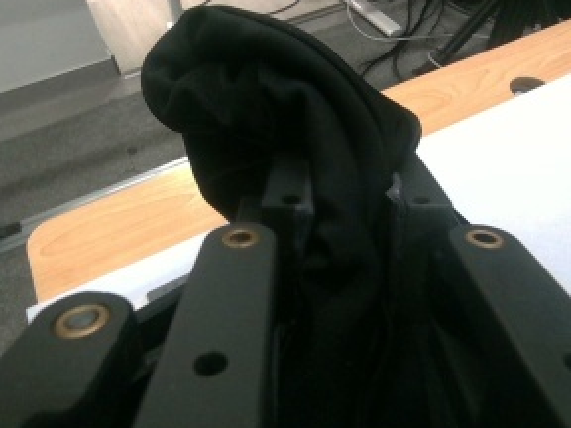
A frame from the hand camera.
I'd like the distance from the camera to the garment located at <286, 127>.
about 10.8 centimeters
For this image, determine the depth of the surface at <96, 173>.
about 129.4 centimeters
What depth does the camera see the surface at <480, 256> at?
about 7.2 centimeters
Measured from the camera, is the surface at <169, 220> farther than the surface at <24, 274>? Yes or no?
no
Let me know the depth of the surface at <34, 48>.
about 141.6 centimeters
